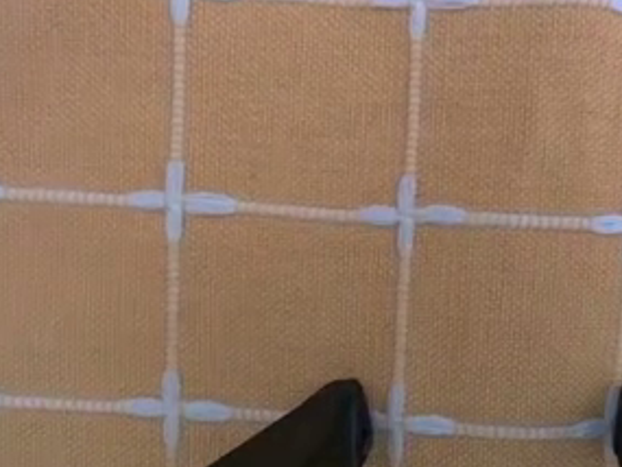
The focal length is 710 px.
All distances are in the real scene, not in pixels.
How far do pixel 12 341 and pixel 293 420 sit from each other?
5.3 centimetres

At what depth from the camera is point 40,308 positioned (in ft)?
0.381

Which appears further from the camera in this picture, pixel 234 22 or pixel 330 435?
pixel 234 22

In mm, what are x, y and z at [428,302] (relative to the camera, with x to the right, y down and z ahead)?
(19, 11, 110)

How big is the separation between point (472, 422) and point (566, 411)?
0.050 feet

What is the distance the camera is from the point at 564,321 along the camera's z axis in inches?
4.23

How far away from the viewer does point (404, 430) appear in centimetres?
11.1

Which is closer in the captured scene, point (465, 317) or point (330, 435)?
point (330, 435)

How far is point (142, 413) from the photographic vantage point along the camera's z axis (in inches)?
4.53

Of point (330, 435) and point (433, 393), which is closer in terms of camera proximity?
point (330, 435)

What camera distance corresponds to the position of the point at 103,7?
4.48 inches

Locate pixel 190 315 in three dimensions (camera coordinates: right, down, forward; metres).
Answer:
(-0.018, 0.013, 0.114)

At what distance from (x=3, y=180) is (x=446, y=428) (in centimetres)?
7.9

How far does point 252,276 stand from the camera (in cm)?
11.3

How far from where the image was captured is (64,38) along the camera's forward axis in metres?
0.115

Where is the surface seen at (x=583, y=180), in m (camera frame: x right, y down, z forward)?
(0.042, -0.008, 0.107)

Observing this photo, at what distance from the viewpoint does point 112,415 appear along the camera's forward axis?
0.379 ft

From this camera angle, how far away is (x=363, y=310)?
0.364 feet

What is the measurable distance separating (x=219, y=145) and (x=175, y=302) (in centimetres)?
2.5
